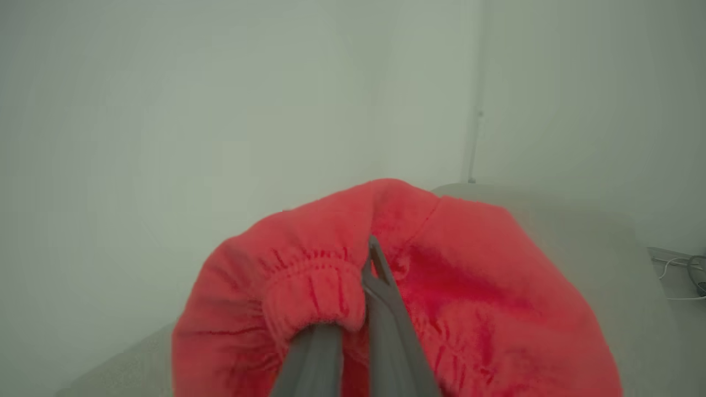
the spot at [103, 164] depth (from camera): 14 inches.
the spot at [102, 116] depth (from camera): 13 inches.
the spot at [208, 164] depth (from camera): 18 inches.
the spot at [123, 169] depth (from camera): 15 inches.
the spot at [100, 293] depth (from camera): 16 inches.
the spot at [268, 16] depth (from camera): 18 inches.
